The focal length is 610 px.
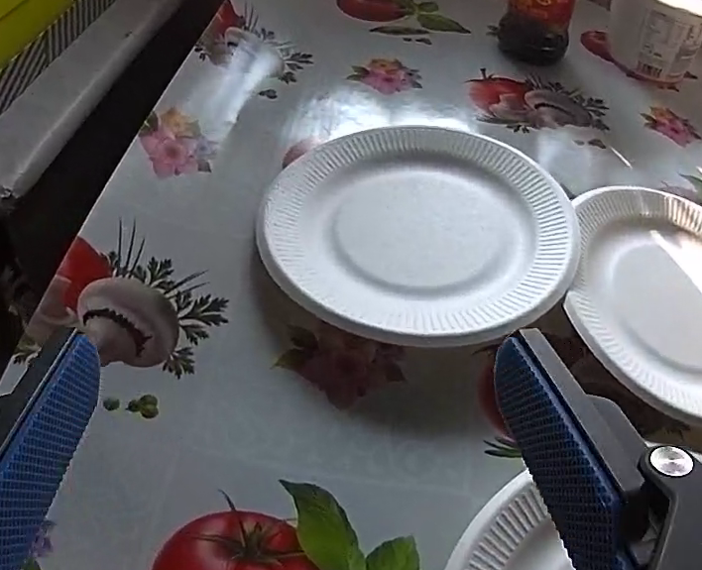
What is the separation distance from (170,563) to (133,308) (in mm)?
132

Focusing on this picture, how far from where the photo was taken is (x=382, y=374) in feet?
0.949

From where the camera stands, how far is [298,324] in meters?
0.302

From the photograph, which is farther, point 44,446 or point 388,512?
point 388,512

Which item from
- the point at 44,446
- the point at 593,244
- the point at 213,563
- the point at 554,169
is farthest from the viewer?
the point at 554,169

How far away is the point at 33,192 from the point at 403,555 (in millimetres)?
349

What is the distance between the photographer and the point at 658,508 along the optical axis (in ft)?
0.240

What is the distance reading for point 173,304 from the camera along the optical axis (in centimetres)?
30.1

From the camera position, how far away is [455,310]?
0.295 m

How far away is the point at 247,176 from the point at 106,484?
20.6cm

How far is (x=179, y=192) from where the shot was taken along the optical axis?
1.147 ft

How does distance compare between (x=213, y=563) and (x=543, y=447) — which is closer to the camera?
(x=543, y=447)

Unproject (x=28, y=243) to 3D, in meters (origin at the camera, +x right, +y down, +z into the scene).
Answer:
(-0.247, -0.025, 0.423)

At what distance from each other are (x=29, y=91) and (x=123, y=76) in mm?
95

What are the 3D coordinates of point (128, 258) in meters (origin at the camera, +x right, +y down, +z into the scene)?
(-0.119, -0.012, 0.312)

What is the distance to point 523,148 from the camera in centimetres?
41.3

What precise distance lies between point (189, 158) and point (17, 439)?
0.310 metres

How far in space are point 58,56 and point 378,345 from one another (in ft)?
1.238

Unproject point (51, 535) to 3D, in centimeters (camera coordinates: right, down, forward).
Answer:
(-11.9, 11.0, 21.7)

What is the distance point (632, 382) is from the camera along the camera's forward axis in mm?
265

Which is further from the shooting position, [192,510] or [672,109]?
[672,109]

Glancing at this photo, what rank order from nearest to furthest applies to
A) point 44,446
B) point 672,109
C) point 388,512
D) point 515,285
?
point 44,446 < point 388,512 < point 515,285 < point 672,109

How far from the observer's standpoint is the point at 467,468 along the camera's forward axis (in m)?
0.260
